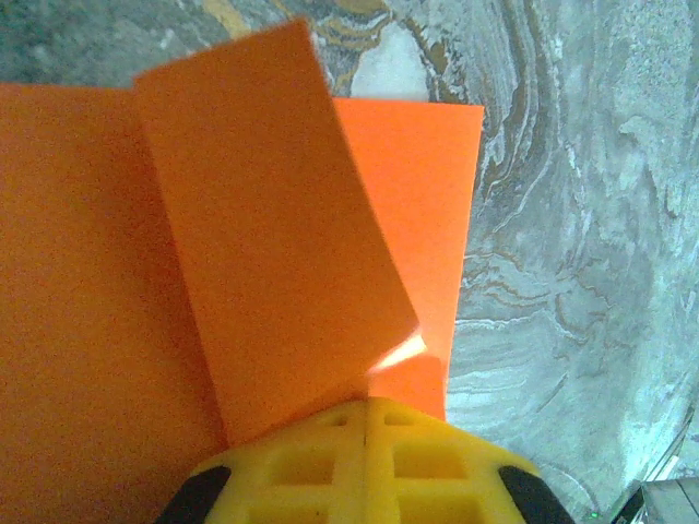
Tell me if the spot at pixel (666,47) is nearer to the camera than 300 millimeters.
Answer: Yes.
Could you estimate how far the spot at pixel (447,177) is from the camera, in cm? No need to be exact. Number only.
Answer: 9
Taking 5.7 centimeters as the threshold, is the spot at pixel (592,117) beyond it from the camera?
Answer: Yes.
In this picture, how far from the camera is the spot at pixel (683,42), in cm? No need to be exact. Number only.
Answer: 16
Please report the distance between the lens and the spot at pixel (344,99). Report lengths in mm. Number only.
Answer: 66
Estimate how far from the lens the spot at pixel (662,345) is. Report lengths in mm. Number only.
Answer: 300
